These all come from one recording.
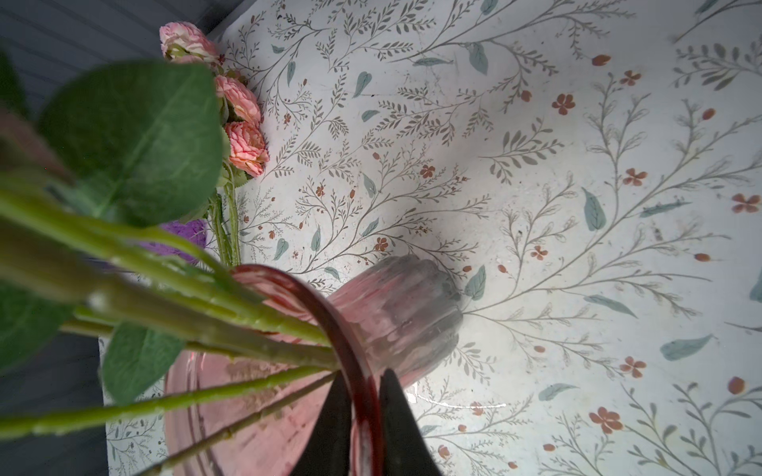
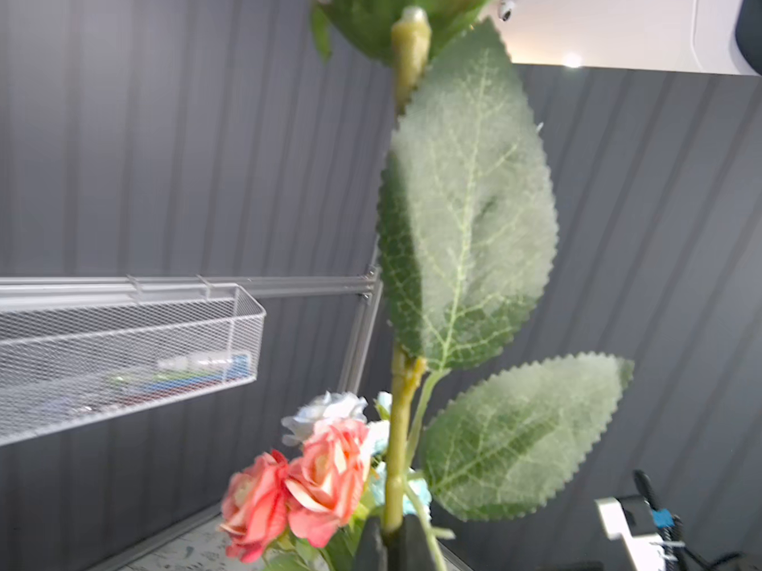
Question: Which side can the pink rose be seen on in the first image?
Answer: Left

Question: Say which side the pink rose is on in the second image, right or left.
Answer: Left

